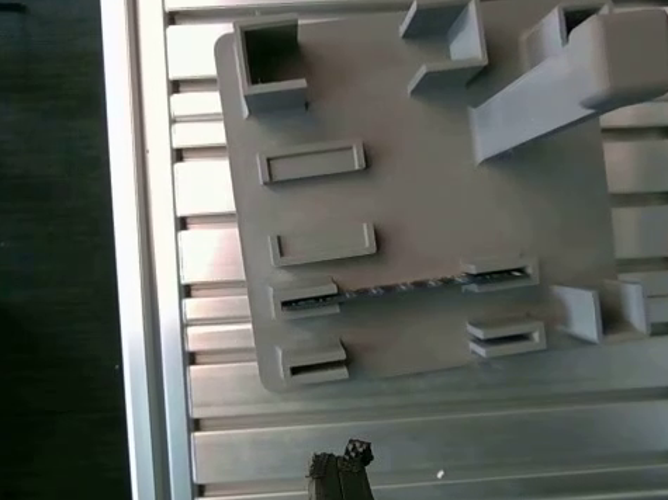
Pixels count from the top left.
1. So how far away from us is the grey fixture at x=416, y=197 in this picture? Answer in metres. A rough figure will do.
0.33 m
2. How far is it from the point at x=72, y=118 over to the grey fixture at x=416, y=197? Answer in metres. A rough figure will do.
1.02 m
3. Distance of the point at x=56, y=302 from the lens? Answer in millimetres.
1121 mm
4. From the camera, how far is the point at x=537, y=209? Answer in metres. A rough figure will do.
0.33 m
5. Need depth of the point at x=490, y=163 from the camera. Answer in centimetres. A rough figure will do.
33 cm
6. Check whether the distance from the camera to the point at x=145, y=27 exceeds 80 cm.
no
